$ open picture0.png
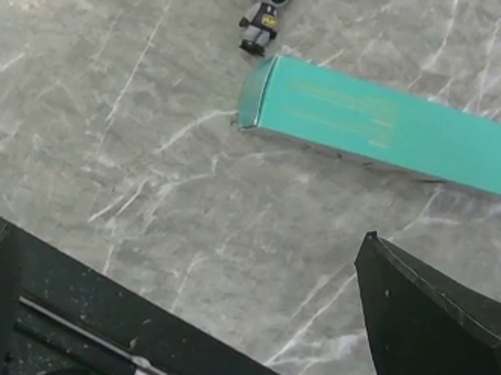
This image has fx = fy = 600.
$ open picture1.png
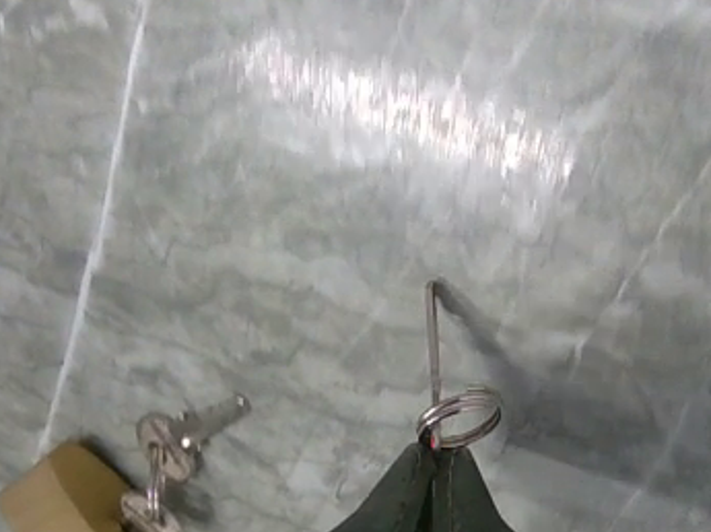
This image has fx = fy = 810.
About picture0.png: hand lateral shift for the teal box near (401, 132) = Right 11.1 centimetres.
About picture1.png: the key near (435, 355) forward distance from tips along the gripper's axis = 1.9 centimetres.
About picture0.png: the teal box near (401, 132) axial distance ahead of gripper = 14.9 centimetres.
